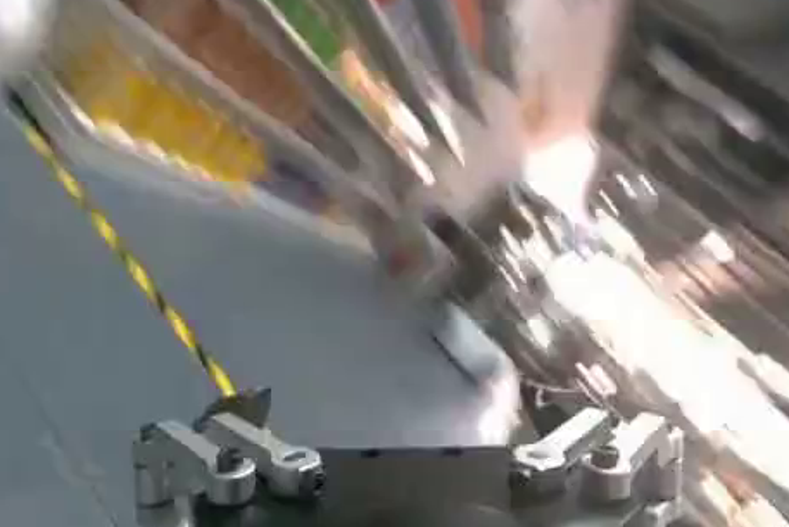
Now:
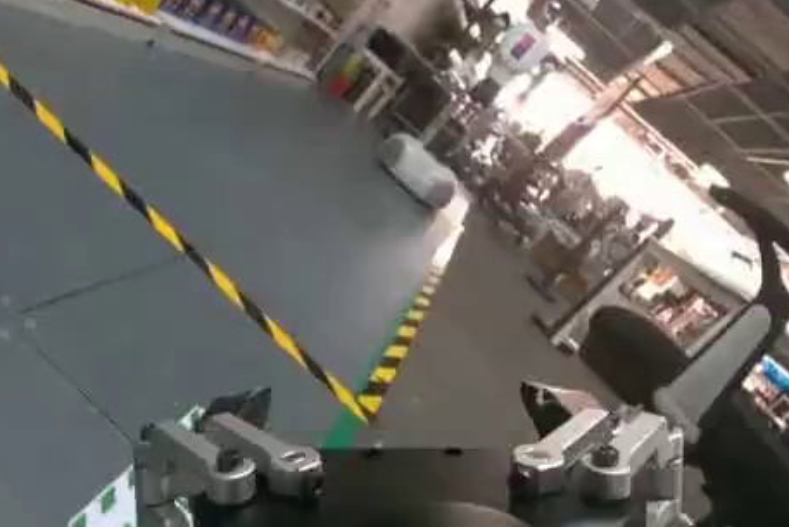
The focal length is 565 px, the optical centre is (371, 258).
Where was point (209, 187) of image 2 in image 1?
[273, 352]
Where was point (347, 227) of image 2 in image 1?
[398, 400]
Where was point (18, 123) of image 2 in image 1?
[118, 284]
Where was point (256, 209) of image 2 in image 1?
[313, 377]
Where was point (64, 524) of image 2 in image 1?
out of view
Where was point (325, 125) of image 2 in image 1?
[382, 295]
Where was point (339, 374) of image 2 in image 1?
out of view
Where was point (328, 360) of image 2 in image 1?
out of view
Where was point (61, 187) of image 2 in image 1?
[146, 345]
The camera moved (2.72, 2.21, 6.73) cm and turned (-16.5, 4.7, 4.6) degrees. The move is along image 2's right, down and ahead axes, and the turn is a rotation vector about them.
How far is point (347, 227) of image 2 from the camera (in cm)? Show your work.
Same point in image 1: (398, 400)
Lens distortion: small
Corrected for the turn = (398, 400) rotated by (16.5, -4.7, -4.6) degrees = (356, 234)
Shift in x = 356 − 347 = 9 px, too small to triangulate
Depth by eye ≈ 202.1 cm
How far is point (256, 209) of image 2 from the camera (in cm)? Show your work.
Same point in image 1: (313, 377)
Lens distortion: small
Corrected for the turn = (313, 377) rotated by (16.5, -4.7, -4.6) degrees = (270, 219)
Shift in x = 270 − 256 = 14 px
Pixels from centre = 270 − 371 = -101 px
Depth = (focal length × move right − pixels from centre × move ahead) / shift = (565 × 2.72 − (-101) × 6.73) / 14 = (1536.8 − (-679.73)) / 14 = 2216.53 / 14 = 158.3 cm
